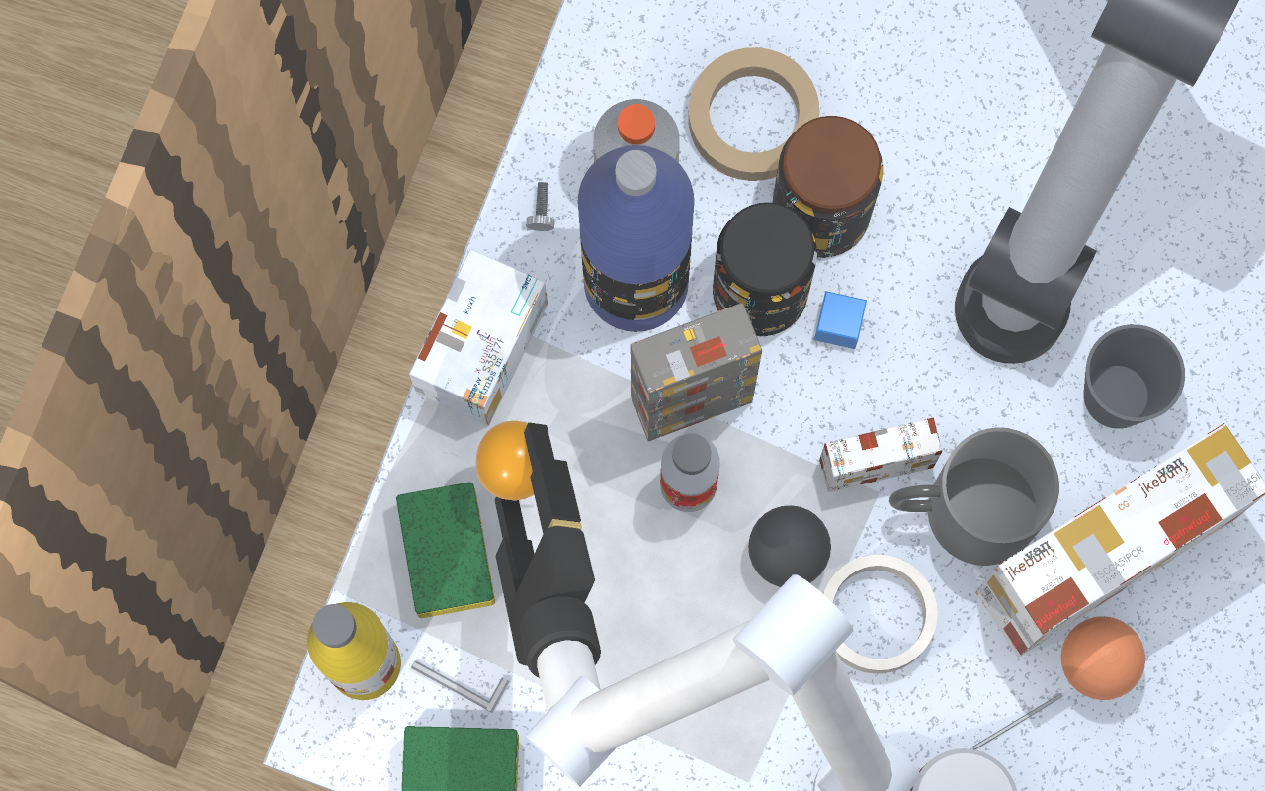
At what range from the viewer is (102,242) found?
2063 mm

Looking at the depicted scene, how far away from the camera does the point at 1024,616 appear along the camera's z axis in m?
2.098

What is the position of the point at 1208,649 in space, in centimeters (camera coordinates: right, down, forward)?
(46.8, 20.6, 221.2)

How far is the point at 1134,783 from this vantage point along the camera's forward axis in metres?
2.189

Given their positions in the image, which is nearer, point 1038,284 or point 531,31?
point 1038,284

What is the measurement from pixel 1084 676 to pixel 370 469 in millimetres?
1143

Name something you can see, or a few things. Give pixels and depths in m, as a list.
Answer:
- sponge [445, 550]: 2.197 m

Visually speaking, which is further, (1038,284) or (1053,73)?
(1053,73)

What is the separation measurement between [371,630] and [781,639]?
0.423 meters

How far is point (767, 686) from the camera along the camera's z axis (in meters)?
2.206

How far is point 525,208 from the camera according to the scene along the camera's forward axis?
7.529 feet

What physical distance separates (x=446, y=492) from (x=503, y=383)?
0.102 meters

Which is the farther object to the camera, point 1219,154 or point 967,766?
point 1219,154

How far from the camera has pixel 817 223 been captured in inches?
85.99

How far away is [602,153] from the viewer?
86.15 inches

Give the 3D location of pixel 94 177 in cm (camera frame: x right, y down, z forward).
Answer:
(-62.4, -25.3, 315.6)

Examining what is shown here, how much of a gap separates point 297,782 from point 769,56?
3.652 feet

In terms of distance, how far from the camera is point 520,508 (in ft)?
7.087
